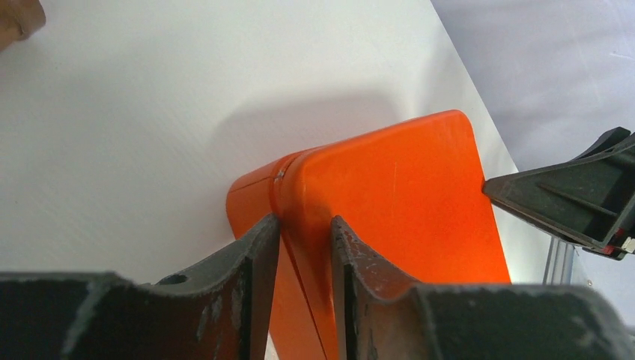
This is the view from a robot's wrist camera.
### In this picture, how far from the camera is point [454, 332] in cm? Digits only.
3.1

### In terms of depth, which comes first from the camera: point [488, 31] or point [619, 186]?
point [619, 186]

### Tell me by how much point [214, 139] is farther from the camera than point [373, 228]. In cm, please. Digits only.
3.3

